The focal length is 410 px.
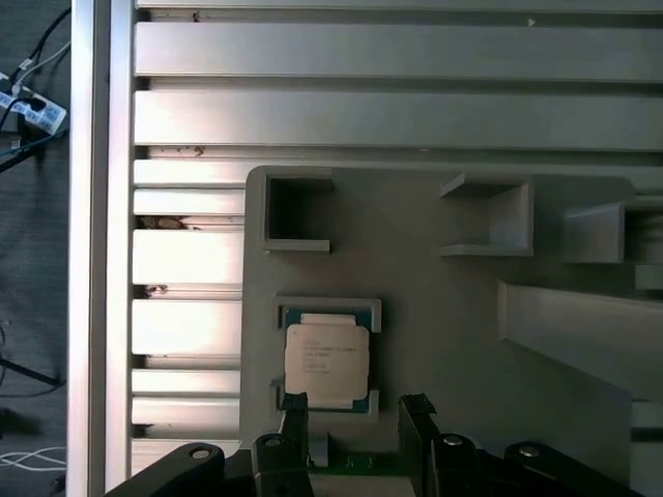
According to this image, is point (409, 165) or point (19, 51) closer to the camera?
point (409, 165)

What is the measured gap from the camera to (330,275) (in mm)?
225

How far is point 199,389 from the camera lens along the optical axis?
0.233 m

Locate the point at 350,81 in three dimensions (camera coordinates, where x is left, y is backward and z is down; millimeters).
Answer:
(-11, -233, -98)

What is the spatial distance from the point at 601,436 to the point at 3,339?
131.3cm

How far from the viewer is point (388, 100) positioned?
0.232 meters

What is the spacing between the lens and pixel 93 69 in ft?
0.763

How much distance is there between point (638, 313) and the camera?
0.121 m

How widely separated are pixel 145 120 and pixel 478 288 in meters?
0.210

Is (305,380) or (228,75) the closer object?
(305,380)

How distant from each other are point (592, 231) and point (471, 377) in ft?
0.322

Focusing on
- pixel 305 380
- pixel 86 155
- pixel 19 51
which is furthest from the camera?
pixel 19 51

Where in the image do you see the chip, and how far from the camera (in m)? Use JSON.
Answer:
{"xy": [354, 406], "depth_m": 0.214}

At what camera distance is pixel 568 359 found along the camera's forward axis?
163 mm

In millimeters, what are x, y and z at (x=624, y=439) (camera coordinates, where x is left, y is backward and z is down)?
(-164, -227, 104)

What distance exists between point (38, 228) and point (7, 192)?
0.125 meters

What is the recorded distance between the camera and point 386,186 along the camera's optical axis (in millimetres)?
226

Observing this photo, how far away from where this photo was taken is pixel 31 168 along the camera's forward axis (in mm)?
1056
